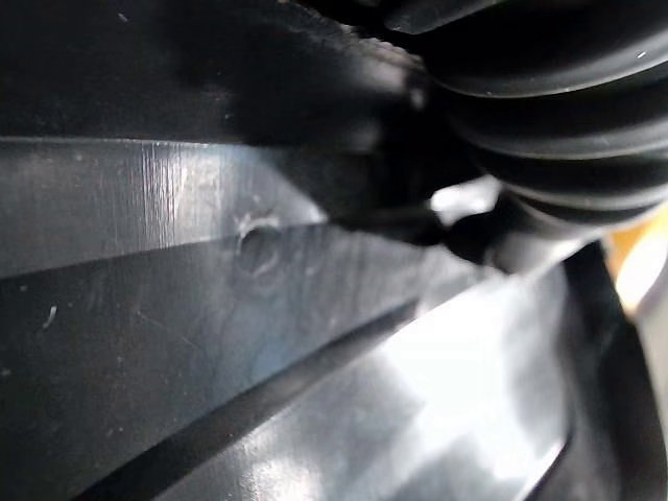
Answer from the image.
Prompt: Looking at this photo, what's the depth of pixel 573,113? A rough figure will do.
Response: Pixel 573,113 sits about 5 centimetres away.

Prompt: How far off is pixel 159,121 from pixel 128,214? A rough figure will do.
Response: Roughly 2 centimetres.

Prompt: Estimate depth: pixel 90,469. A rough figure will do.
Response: Roughly 6 centimetres.

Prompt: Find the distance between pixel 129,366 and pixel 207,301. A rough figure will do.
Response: Close to 2 centimetres.

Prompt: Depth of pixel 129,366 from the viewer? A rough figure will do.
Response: Roughly 6 centimetres from the viewpoint.

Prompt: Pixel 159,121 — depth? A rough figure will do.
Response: It's 6 centimetres away.

